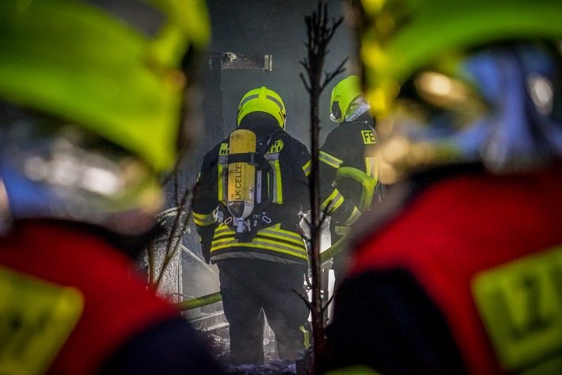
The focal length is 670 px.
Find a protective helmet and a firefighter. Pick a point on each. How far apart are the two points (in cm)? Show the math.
Protective helmet: pixel (262, 105), depth ≈ 394.6 cm
Firefighter: pixel (260, 229), depth ≈ 369.1 cm
Offset across the image ≈ 72.0 cm
Depth offset = 394.6 - 369.1 = 25.5 cm
Distance = sqrt(offset across the image^2 + depth offset^2) = sqrt(72.0^2 + 25.5^2) = 76.4 cm
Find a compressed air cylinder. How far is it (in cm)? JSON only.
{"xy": [241, 177], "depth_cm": 370.5}
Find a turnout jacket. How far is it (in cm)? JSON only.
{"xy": [277, 211], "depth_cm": 372.5}
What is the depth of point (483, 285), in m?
1.612
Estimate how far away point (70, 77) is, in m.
1.656
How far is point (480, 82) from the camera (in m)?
1.692
